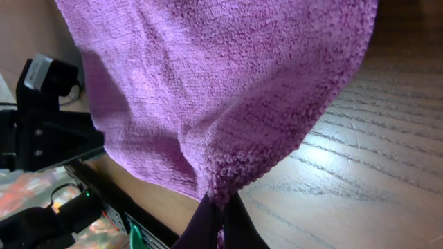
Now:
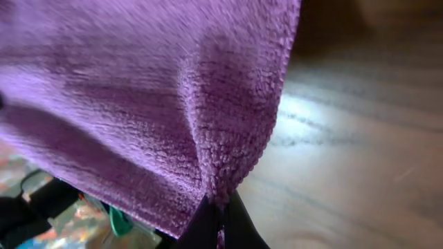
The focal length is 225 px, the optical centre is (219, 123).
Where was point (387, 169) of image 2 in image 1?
[419, 232]
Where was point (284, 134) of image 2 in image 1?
[313, 183]
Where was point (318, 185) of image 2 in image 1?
[344, 235]
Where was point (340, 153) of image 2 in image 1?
[368, 209]
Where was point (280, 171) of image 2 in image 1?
[306, 216]
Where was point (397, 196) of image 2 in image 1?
out of view
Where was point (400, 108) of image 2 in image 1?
[433, 177]
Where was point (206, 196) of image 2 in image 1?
on the gripper
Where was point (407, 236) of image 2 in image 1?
out of view
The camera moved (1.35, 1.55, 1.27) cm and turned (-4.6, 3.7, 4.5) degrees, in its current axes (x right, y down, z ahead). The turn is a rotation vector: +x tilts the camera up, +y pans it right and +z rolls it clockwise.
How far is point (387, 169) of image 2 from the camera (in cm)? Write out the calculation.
Match in image 1: (419, 232)
Lens distortion: small
Corrected for the turn = (419, 232) rotated by (4.6, -3.7, -4.5) degrees = (395, 192)
Parallax in y = 192 - 169 = 23 px
Pixels from centre = 192 - 123 = 69 px
Depth = (focal length * move down - pixels from centre * move ahead) / parallax = (225 * 1.55 - 69 * 1.27) / 23 = (348.75 - 87.63) / 23 = 261.12 / 23 = 11.4 cm
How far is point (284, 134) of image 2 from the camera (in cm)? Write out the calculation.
Match in image 1: (313, 183)
Lens distortion: small
Corrected for the turn = (313, 183) rotated by (4.6, -3.7, -4.5) degrees = (298, 156)
Parallax in y = 156 - 134 = 22 px
Pixels from centre = 156 - 123 = 33 px
Depth = (focal length * move down - pixels from centre * move ahead) / parallax = (225 * 1.55 - 33 * 1.27) / 22 = (348.75 - 41.91) / 22 = 306.84 / 22 = 13.9 cm
